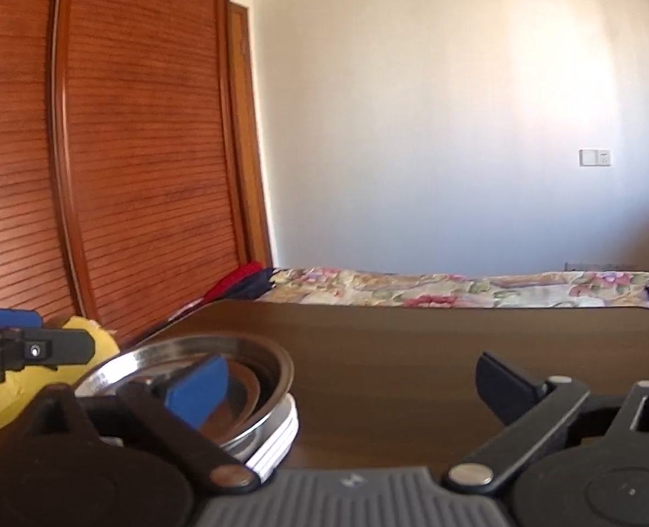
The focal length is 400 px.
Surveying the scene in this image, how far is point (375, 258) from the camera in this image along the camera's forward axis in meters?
2.30

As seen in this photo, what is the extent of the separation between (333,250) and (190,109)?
1359mm

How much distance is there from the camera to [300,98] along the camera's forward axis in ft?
7.39

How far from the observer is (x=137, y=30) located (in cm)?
96.5

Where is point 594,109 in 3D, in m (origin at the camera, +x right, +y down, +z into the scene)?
(1.323, -0.770, 1.582)

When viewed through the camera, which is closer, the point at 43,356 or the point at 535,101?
the point at 43,356

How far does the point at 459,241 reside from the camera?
6.788 ft

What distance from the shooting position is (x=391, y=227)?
2.21 metres

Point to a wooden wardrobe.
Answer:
[50, 149]

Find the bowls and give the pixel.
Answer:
(242, 390)

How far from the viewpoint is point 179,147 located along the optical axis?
1.19 metres

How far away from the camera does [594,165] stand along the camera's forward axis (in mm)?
1657

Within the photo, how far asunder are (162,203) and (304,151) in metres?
1.34

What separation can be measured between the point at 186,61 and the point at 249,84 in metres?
1.21

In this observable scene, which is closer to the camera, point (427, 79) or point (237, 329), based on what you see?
point (237, 329)

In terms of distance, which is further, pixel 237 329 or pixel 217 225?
pixel 217 225

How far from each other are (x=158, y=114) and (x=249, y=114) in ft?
4.29

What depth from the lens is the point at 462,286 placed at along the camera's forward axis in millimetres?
1327

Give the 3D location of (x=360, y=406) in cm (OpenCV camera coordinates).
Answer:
(2.9, 12.2, 33.0)
